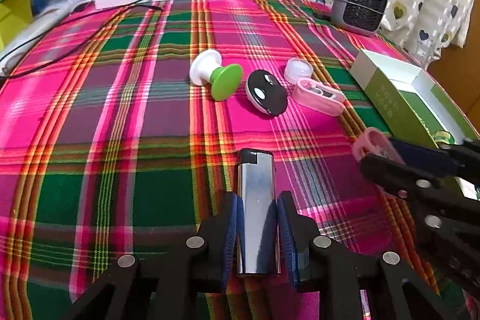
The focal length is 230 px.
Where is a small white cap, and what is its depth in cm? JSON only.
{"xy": [296, 69], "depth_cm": 21.2}
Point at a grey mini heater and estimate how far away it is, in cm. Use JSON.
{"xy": [359, 4], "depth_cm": 35.0}
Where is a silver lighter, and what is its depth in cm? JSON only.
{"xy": [256, 249], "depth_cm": 10.5}
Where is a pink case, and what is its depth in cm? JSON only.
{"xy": [330, 106], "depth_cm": 19.2}
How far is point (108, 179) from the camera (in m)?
0.121
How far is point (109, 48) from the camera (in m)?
0.213
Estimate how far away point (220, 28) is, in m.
0.280
